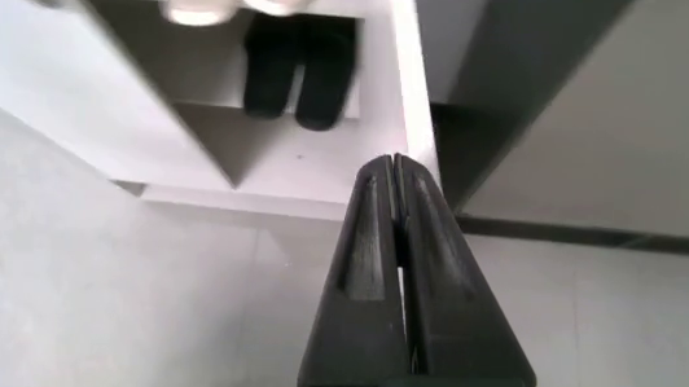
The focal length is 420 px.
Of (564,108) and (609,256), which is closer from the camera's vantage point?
(564,108)

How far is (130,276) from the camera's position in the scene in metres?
1.045

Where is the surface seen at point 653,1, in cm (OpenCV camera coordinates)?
(23.2, -14.4, 30.7)

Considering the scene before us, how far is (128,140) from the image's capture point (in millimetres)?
613

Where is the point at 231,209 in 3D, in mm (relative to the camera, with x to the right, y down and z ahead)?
(-286, 39, 1085)

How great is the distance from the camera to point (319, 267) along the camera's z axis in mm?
1038

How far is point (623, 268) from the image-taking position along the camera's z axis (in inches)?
40.11

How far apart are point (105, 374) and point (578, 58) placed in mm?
1110

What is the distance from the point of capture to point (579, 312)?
996 mm

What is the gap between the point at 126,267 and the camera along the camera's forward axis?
1.053 meters

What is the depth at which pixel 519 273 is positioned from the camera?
3.362 feet

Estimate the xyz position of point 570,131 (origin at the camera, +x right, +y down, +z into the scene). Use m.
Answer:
(0.264, -0.073, 0.483)

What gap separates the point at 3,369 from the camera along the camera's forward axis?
0.999 m

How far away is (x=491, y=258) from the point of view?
3.412 feet

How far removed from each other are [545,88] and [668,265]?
873 mm

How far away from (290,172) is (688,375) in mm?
1037

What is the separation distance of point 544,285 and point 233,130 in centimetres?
82.6

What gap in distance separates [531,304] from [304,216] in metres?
0.590

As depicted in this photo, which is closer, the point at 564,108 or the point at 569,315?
the point at 564,108

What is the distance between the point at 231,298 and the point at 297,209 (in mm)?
263
